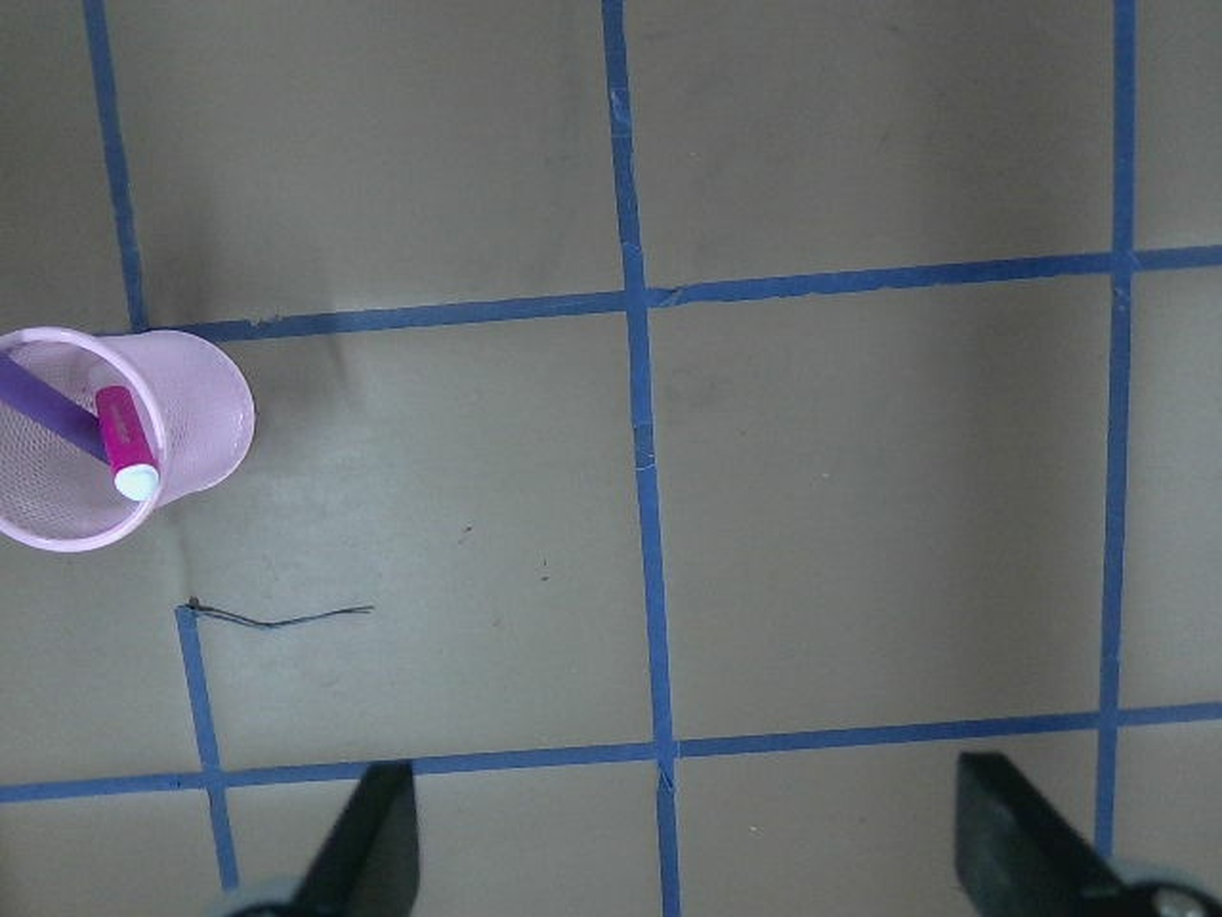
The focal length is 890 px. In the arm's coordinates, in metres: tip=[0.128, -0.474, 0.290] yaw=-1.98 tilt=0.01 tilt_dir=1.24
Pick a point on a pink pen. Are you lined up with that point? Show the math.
Pink pen: at (128, 453)
Going straight down, the gripper lands at: (646, 506)
Error right in the picture ≈ -0.200 m
Error up in the picture ≈ 0.045 m
Picture right, in the arm's axes = (cos(yaw), sin(yaw)) = (cos(-1.98), sin(-1.98)) = (-0.398, -0.917)
Picture up, in the arm's axes = (-sin(yaw), cos(yaw)) = (0.917, -0.398)
Move = error right · picture right + error up · picture up = -0.200 · (-0.398, -0.917) + 0.045 · (0.917, -0.398) = (0.121, 0.165) m
New position = tip + move = (0.128, -0.474) + (0.121, 0.165) = (0.249, -0.309) m
Distance to move = √(0.121² + 0.165²) = 0.205 m
Lined up (within 0.02 m)? 0.205 ≥ 0.02, so no
